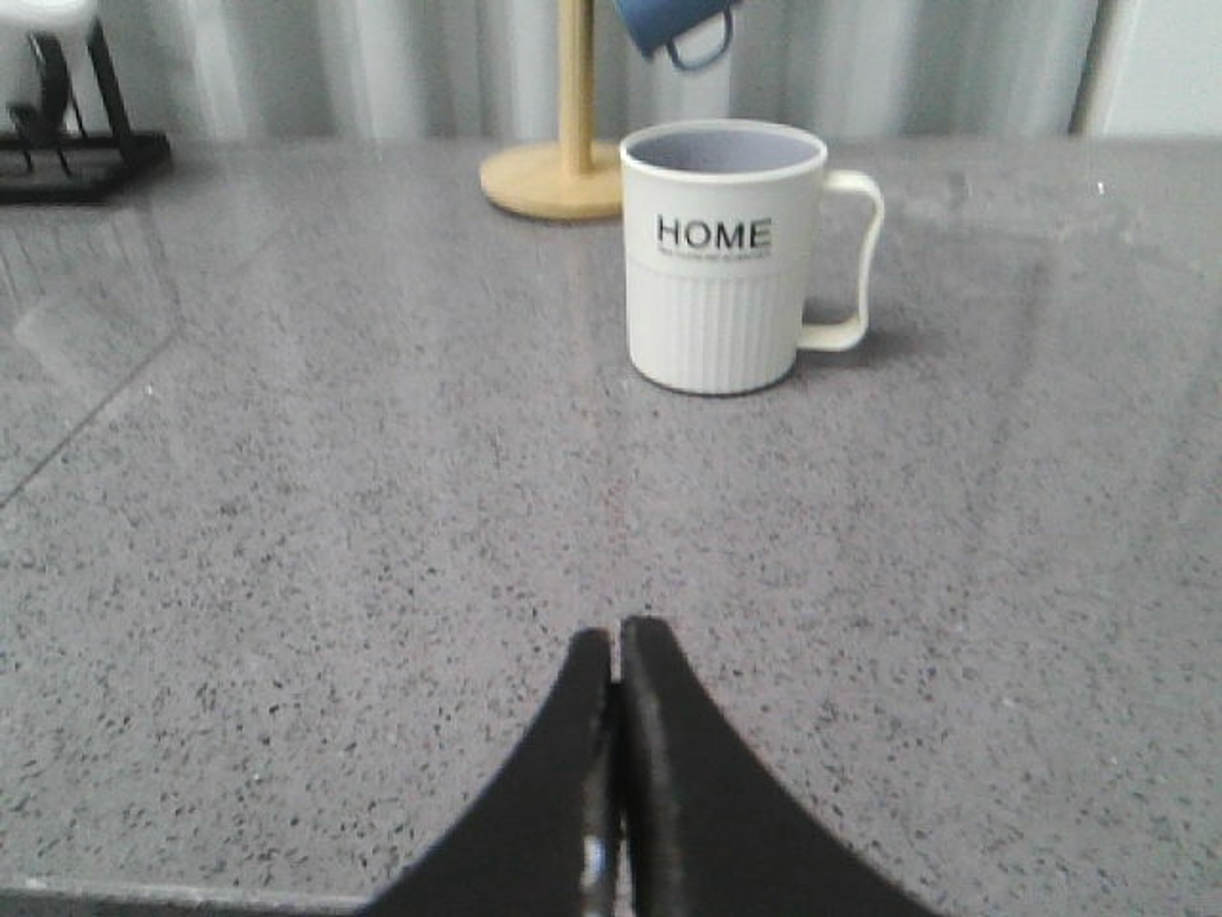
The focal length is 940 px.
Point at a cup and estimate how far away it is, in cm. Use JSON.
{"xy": [722, 195], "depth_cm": 35.8}
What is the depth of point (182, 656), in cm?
28.5
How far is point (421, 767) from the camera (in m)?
0.25
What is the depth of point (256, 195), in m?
0.64
